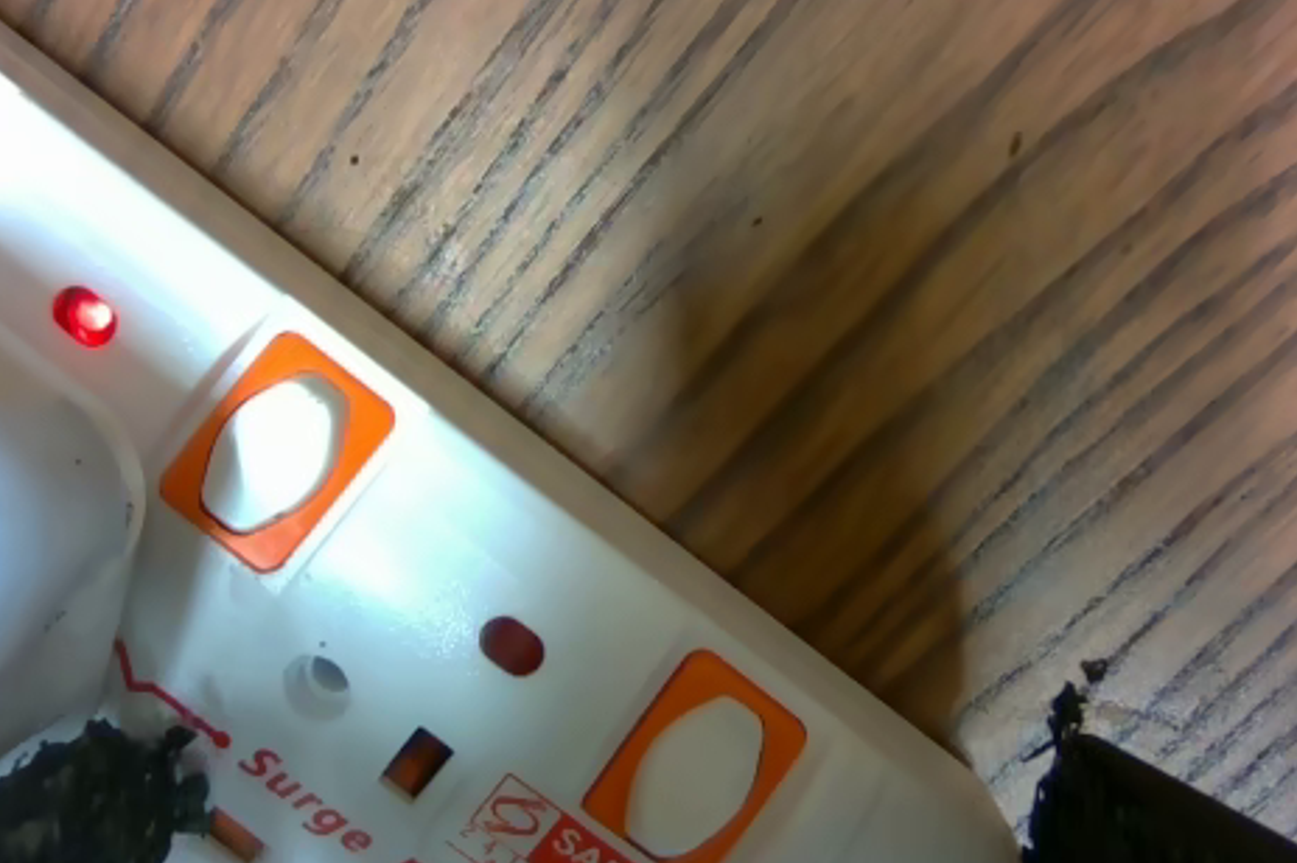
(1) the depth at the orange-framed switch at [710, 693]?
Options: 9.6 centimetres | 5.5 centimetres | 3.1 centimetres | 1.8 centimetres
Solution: 9.6 centimetres
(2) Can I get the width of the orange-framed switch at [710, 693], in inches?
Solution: 0.6 inches
